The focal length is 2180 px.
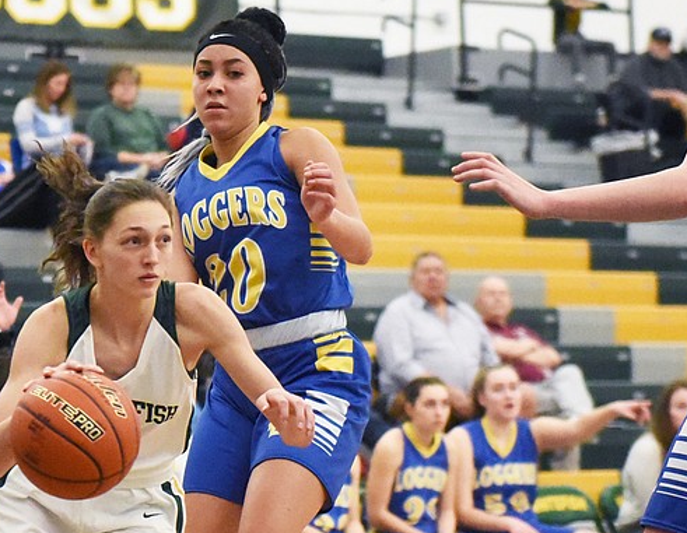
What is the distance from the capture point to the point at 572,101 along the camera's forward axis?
1921 centimetres

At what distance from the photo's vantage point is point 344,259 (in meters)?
5.54

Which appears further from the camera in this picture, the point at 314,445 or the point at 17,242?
the point at 17,242

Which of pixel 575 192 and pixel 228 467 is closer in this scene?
pixel 575 192

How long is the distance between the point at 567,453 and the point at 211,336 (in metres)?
8.21

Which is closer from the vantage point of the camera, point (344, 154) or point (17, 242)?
point (17, 242)

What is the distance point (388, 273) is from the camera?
15245 millimetres

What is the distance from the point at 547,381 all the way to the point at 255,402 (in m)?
8.28

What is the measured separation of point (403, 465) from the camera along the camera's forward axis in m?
10.6

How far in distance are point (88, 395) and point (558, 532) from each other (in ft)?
21.5

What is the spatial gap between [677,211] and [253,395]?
1249 mm

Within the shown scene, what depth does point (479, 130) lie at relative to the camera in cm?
1890

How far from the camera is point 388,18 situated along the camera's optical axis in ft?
67.7

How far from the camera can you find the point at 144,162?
13.5 metres

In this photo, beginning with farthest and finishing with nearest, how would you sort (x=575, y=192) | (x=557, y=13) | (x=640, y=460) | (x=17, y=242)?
(x=557, y=13) → (x=17, y=242) → (x=640, y=460) → (x=575, y=192)

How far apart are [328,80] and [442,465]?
326 inches

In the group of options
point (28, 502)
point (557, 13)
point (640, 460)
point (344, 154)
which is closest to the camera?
point (28, 502)

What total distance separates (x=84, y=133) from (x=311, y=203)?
9965 millimetres

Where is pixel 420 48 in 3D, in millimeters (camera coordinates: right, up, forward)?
(747, 2112, 21194)

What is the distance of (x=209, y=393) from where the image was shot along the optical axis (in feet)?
18.2

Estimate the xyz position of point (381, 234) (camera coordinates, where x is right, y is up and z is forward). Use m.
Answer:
(0.28, 0.24, 16.03)

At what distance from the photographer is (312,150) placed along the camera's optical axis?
5.47 metres

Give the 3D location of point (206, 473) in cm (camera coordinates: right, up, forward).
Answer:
(-34, -51, 540)
